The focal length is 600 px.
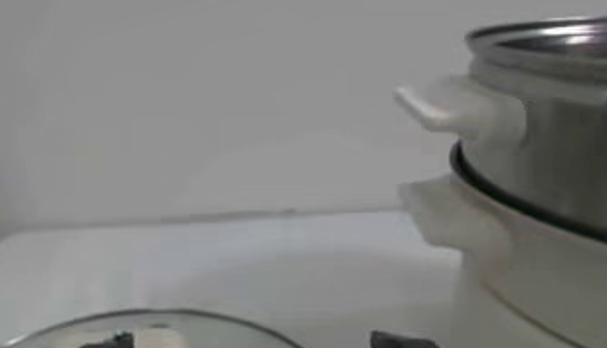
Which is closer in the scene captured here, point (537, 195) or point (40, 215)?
point (537, 195)

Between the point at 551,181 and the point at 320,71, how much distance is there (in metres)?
0.39

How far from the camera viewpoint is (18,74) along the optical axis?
1.934 feet

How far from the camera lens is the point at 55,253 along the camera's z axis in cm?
57.7

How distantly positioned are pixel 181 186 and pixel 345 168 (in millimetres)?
186

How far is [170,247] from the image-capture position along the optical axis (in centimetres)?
59.8

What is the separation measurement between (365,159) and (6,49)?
403 millimetres

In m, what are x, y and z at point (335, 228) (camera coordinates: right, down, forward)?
(0.032, 0.059, 0.653)

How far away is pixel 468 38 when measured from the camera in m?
0.36

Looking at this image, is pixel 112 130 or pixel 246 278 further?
pixel 112 130

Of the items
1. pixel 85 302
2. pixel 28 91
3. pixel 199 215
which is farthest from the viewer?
pixel 199 215

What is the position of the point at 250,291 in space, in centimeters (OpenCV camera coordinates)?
(-4.8, 10.3, 51.7)

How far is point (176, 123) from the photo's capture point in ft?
2.08

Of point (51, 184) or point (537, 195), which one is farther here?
point (51, 184)

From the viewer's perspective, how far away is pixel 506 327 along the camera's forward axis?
31.5 cm

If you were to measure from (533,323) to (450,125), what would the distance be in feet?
0.35

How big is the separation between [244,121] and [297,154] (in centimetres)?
7.0

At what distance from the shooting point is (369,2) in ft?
2.07

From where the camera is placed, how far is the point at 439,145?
2.272ft

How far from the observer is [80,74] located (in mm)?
601

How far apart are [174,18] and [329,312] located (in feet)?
1.09

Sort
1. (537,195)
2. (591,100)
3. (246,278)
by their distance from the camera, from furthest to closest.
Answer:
(246,278) > (537,195) > (591,100)

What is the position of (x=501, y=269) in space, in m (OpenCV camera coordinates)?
(0.097, 0.048, 0.309)
